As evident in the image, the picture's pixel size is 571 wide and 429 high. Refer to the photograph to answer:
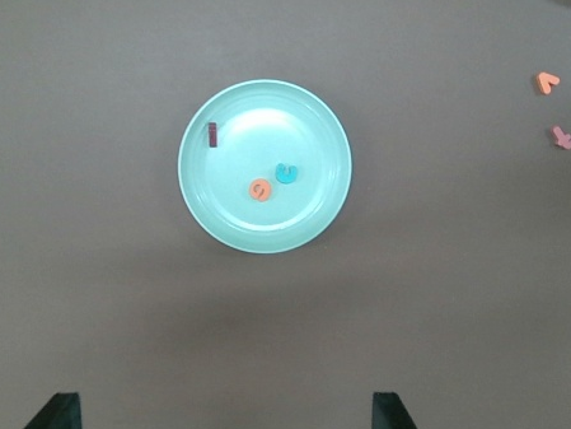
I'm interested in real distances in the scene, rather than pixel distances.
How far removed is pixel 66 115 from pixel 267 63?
0.240m

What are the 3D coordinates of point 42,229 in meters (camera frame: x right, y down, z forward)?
(-0.291, 0.018, 0.574)

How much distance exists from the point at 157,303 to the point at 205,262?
0.079 metres

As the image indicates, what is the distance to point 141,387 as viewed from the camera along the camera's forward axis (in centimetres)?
61.6

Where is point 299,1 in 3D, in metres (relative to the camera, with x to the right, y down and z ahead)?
(0.015, -0.241, 0.560)

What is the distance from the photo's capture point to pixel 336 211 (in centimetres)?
57.7

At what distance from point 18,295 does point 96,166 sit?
0.620ft

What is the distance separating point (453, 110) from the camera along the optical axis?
23.45 inches

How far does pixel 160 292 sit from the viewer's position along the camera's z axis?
0.599 m

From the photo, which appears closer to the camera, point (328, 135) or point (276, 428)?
point (328, 135)

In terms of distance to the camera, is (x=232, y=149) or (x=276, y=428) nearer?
(x=232, y=149)

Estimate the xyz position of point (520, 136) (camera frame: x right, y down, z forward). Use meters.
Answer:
(0.283, -0.094, 0.608)

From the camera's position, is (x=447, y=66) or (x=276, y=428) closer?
(x=447, y=66)

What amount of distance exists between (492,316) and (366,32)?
38.7 cm

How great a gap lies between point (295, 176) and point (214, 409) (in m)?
0.317

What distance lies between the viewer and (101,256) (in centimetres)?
58.6

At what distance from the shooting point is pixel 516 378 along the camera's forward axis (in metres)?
0.659

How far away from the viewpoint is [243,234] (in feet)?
1.919

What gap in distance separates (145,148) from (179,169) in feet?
0.182

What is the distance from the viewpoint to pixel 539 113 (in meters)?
0.606

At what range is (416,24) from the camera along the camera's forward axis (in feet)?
1.890
